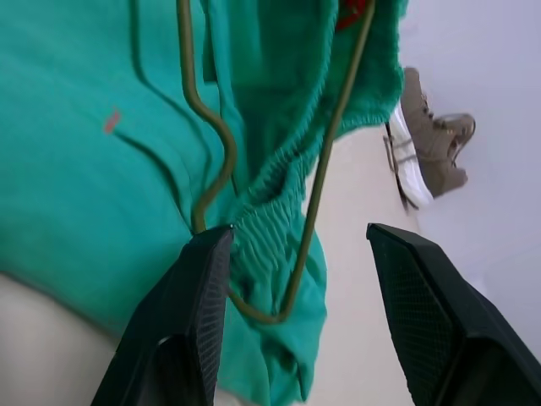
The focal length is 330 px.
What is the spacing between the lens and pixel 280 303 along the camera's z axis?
0.423 ft

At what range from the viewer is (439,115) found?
67.6 centimetres

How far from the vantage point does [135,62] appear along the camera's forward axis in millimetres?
105

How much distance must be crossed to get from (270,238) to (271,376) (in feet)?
0.210

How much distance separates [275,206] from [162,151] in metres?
0.042

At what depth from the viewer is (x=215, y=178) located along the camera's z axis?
0.408 feet

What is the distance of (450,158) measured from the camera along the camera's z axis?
1.915ft

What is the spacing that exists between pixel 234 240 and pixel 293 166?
3.4 cm

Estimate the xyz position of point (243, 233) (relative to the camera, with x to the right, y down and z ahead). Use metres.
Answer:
(-0.008, 0.010, 0.117)

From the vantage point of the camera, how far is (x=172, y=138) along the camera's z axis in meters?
0.110

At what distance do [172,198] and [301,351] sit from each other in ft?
0.297

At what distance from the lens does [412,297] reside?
0.075 metres

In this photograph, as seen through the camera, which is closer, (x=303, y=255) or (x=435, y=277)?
(x=435, y=277)

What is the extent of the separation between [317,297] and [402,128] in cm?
53.0

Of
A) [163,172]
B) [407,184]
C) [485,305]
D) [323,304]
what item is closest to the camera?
[485,305]

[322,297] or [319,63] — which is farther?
[322,297]

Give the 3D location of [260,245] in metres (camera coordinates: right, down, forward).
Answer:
(-0.002, 0.015, 0.119)

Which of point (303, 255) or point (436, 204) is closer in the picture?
point (303, 255)

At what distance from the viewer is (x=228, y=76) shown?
14.1 cm

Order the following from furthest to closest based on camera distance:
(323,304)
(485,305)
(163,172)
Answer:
(323,304), (163,172), (485,305)

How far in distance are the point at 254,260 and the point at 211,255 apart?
44mm

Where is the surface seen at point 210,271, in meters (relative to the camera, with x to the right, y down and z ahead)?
(-0.012, 0.015, 0.073)

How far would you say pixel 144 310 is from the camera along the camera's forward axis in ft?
0.214
